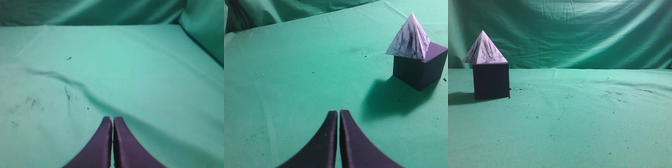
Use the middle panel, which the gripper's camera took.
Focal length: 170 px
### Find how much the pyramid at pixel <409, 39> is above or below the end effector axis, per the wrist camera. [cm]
3.2 centimeters up

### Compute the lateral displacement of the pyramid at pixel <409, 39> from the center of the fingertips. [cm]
11.5 centimeters right

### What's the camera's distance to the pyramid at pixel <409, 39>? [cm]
about 28.0 centimeters

